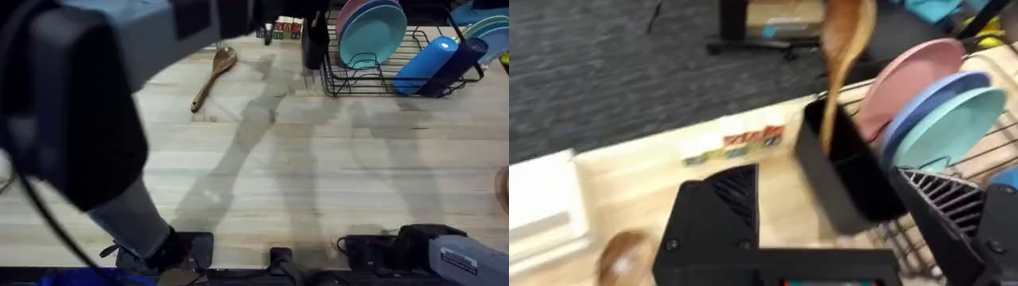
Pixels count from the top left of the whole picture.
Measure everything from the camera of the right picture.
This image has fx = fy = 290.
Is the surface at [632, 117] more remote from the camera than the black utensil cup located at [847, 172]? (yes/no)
yes
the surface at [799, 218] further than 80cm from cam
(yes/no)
no
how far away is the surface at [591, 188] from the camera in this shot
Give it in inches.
15.1in
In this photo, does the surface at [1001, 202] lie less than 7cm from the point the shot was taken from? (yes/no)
no
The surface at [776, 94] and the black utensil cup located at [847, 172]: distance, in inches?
49.9in
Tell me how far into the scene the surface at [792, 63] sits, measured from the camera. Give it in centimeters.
174.0cm
